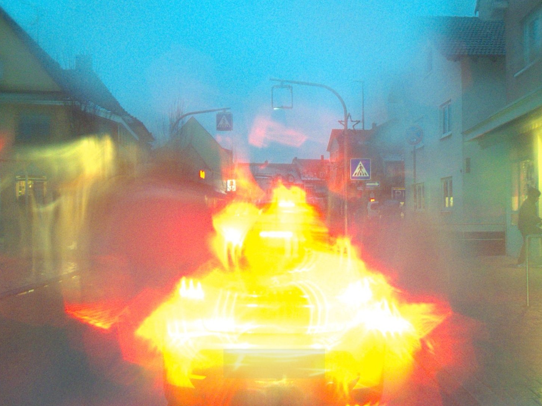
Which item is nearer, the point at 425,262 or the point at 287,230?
the point at 287,230

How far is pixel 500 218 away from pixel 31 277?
15.3 m

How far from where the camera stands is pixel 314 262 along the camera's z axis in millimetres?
4359

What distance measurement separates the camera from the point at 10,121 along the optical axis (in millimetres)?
34345

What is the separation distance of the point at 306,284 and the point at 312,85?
18.6 m

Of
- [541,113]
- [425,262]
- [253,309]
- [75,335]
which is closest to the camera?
[253,309]

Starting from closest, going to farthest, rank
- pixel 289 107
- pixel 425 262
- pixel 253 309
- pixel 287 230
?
1. pixel 253 309
2. pixel 287 230
3. pixel 425 262
4. pixel 289 107

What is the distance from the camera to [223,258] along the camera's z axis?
445cm

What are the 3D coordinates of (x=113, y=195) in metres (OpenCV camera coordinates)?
(-9.05, -0.44, 35.01)

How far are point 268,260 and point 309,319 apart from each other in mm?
529

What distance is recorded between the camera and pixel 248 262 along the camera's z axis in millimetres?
4378

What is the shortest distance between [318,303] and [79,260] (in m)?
14.9

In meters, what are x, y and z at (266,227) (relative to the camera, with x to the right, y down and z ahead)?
(-0.03, 0.18, 4.71)

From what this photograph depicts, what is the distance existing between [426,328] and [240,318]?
3.95 meters

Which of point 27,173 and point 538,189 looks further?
point 27,173

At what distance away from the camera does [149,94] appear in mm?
28418

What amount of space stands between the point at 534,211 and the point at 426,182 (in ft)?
42.2

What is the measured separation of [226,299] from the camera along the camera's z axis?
14.0ft

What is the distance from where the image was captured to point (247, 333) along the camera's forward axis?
4.21 meters

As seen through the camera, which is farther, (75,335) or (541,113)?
(541,113)

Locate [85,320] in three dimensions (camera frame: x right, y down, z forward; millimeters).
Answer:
(-2549, 1540, 8357)

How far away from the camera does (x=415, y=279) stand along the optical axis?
12.1 meters

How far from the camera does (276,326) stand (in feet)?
13.9
